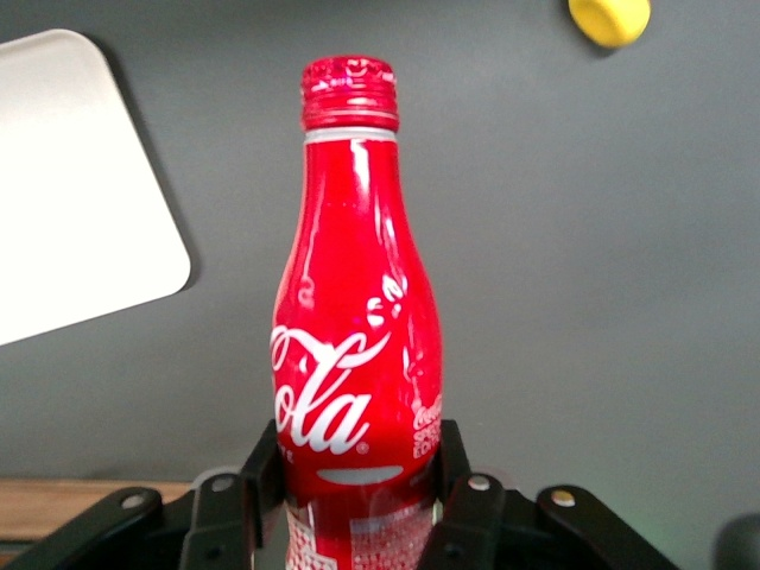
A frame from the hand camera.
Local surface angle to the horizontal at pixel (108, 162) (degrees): 3
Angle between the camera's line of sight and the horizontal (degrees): 75
